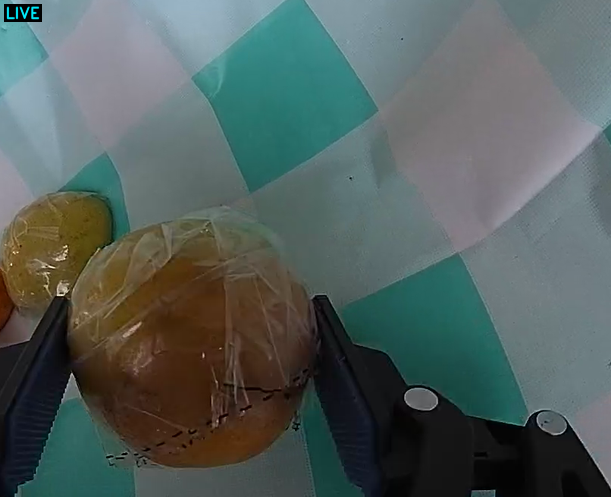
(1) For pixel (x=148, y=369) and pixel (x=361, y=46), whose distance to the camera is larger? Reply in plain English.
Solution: Of pixel (x=148, y=369) and pixel (x=361, y=46), the more distant from the viewpoint is pixel (x=361, y=46).
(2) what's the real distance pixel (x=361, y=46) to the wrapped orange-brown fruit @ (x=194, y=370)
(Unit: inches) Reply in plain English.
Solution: The vector from pixel (x=361, y=46) to the wrapped orange-brown fruit @ (x=194, y=370) has a length of 4.7 inches.
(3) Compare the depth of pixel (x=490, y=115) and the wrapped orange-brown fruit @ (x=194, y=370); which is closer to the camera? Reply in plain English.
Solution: From the camera's viewpoint, the closer of pixel (x=490, y=115) and the wrapped orange-brown fruit @ (x=194, y=370) is the wrapped orange-brown fruit @ (x=194, y=370).
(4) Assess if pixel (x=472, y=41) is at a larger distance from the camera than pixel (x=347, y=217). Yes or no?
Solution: no
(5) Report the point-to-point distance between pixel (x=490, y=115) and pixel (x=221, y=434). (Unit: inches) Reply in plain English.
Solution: The real-world distance between pixel (x=490, y=115) and pixel (x=221, y=434) is approximately 4.0 inches.
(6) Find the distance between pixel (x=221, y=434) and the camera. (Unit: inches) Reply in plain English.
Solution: From where the picture was taken, pixel (x=221, y=434) is about 3.5 inches away.
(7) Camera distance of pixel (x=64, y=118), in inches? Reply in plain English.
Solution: The z-distance from the camera to pixel (x=64, y=118) is 7.7 inches.
